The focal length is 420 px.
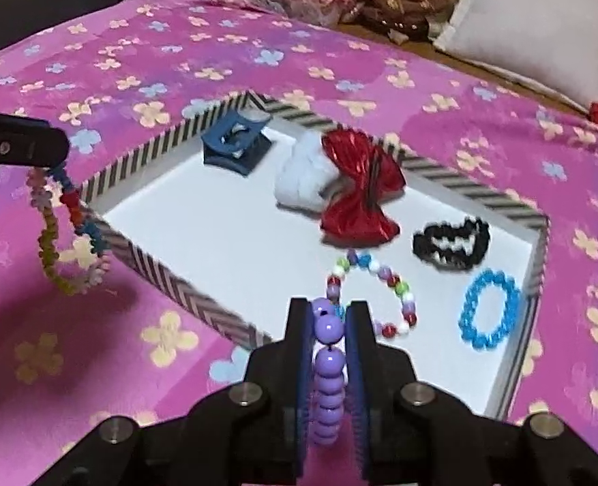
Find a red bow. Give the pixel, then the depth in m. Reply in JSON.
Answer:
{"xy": [360, 182], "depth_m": 0.332}

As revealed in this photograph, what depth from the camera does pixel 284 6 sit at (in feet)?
2.790

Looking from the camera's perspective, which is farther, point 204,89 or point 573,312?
point 204,89

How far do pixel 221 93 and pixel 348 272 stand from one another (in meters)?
0.314

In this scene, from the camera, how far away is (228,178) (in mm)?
370

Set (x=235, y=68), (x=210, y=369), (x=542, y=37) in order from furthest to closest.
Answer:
(x=542, y=37), (x=235, y=68), (x=210, y=369)

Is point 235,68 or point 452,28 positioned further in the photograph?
point 452,28

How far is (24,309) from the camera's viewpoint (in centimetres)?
25.3

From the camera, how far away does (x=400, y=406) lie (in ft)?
0.243

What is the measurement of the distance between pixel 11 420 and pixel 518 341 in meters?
0.328

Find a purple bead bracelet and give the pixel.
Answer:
(329,385)

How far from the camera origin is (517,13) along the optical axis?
28.40 inches

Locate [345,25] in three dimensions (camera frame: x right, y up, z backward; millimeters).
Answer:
(105, 505, -874)

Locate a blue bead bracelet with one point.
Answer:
[489, 307]

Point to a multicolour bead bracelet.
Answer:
[375,294]

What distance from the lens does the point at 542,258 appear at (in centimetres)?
28.0

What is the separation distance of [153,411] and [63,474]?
0.182 metres

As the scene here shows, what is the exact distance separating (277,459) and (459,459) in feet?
0.100

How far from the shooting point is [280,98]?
1.636ft

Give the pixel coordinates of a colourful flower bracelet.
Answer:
[67,235]

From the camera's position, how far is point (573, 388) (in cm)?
23.9

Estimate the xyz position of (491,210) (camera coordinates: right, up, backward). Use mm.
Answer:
(172, 27, -345)
